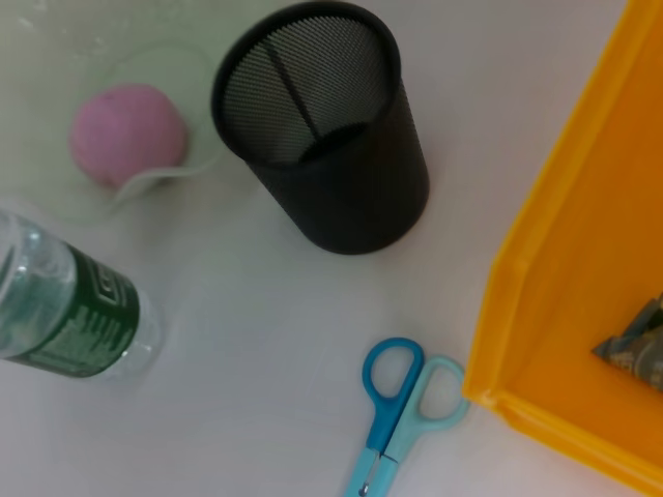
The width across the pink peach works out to 6.7 centimetres.
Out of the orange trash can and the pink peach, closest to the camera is the orange trash can.
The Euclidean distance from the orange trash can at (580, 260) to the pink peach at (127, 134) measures 24.8 centimetres.
